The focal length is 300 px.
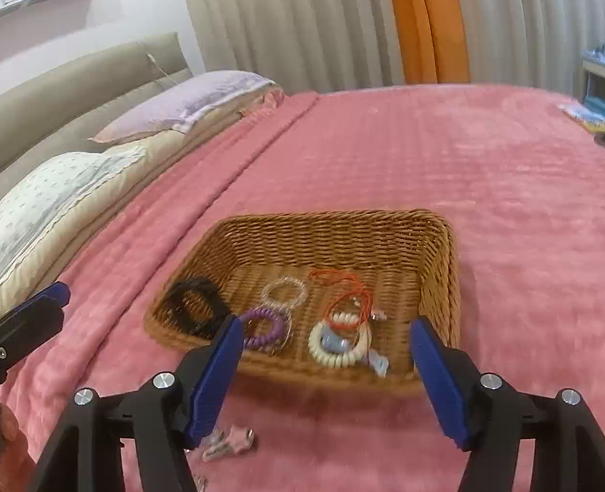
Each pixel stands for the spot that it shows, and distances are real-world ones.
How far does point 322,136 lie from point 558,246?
61.6 cm

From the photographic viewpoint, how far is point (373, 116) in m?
0.80

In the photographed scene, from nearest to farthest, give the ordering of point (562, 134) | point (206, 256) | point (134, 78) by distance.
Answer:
point (206, 256) → point (562, 134) → point (134, 78)

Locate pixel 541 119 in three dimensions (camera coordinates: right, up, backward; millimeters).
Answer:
(643, 352, -567)

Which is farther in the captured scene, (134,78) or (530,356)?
(134,78)

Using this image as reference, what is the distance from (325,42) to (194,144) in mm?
1286

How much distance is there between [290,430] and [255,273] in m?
0.20

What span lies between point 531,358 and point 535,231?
0.602 ft

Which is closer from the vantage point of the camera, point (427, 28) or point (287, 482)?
point (287, 482)

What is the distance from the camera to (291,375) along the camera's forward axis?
0.19 m

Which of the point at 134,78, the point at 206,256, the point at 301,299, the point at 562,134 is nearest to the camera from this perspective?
the point at 301,299

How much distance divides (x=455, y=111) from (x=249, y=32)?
1.63 meters

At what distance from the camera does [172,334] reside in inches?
9.63

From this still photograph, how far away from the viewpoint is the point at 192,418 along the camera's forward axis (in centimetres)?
6.7

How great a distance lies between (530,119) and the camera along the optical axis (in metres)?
0.58

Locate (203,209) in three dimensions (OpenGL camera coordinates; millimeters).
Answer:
(-191, 69, -552)

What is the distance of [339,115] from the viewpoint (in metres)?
0.89

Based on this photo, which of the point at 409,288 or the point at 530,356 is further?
the point at 409,288

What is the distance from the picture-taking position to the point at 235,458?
0.20 m

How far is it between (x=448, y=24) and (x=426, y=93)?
869 millimetres

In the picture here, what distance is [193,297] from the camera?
320 mm

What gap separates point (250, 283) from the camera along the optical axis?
0.35m

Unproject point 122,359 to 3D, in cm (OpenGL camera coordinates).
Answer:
(-22.9, -14.0, -30.8)
